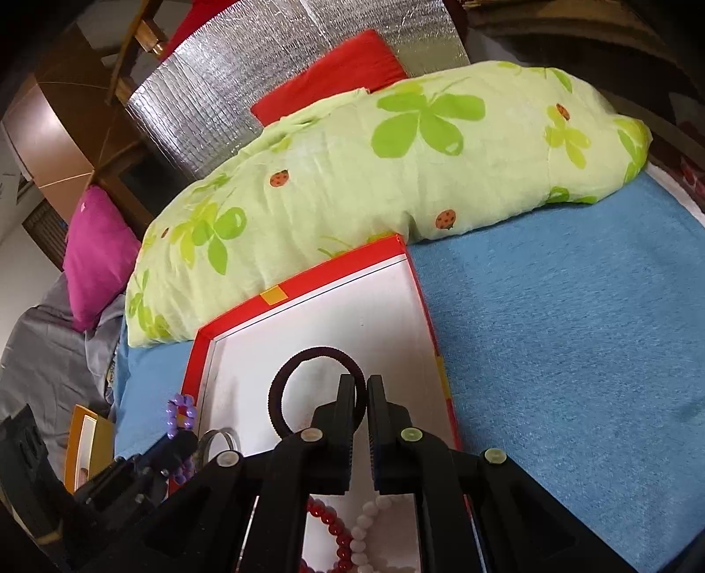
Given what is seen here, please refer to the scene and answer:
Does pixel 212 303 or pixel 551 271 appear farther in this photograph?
pixel 212 303

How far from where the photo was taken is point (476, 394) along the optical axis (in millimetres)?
152

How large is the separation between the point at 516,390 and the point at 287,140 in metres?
0.306

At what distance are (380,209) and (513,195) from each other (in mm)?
112

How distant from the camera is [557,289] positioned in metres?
0.161

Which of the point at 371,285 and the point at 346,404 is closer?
the point at 346,404

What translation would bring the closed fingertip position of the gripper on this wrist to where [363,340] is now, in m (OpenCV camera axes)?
(0.004, -0.014, 0.078)

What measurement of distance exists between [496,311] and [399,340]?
74 mm

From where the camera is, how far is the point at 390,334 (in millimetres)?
199

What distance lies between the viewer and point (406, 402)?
165 millimetres

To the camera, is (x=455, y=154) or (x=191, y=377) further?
(x=191, y=377)

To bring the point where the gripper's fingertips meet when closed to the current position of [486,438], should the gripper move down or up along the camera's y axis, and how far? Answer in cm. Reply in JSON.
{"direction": "down", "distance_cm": 3.8}

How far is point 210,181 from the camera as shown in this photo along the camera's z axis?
408 mm

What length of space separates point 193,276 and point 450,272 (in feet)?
0.892

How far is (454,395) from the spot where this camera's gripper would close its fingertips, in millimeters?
69

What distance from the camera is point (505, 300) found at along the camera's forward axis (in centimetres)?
17.8

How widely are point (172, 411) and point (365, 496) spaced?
0.480 feet

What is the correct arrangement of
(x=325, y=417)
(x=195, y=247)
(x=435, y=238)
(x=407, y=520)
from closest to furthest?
1. (x=325, y=417)
2. (x=407, y=520)
3. (x=435, y=238)
4. (x=195, y=247)

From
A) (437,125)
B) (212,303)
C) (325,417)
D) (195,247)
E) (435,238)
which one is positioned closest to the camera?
(325,417)

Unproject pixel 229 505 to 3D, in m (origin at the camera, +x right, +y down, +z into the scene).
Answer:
(-0.033, 0.050, 0.050)

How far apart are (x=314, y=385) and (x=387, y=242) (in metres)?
0.130

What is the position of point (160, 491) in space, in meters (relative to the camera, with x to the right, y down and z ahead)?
(-0.117, 0.108, 0.102)

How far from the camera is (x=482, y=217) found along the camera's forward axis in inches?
7.90

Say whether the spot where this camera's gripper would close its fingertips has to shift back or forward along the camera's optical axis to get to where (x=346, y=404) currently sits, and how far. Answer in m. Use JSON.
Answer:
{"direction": "back", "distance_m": 0.029}

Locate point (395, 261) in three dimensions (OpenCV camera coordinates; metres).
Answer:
(0.034, -0.044, 0.233)

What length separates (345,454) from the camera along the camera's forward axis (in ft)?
0.246

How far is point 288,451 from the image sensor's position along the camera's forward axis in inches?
2.76
